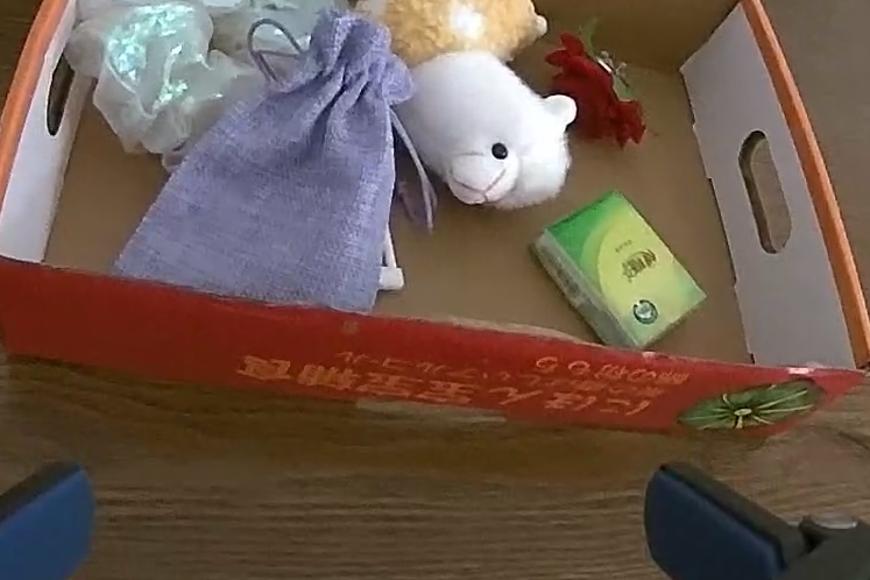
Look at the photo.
<question>In a horizontally flipped copy of this photo, which side of the green packet seen at [619, 267] would the white plush toy seen at [488, 140] be on: right or left?
A) right
B) left</question>
<answer>A</answer>
<question>If the green packet seen at [619, 267] and the white plush toy seen at [488, 140] exchange spots in this image, where does the green packet seen at [619, 267] sit relative to the white plush toy seen at [488, 140], left or right?
A) left
B) right</question>
<answer>A</answer>
